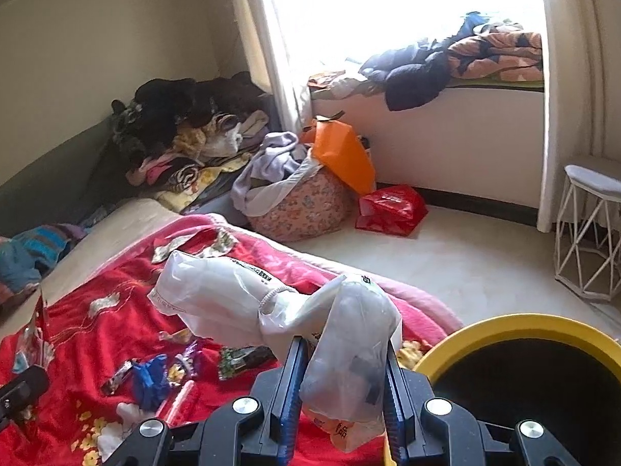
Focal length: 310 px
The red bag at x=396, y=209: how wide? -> Approximately 35.4 cm
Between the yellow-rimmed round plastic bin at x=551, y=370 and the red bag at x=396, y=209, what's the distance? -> Approximately 127.1 cm
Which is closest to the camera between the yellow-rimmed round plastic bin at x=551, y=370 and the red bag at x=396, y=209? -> The yellow-rimmed round plastic bin
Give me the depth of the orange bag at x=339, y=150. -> Approximately 146.3 cm
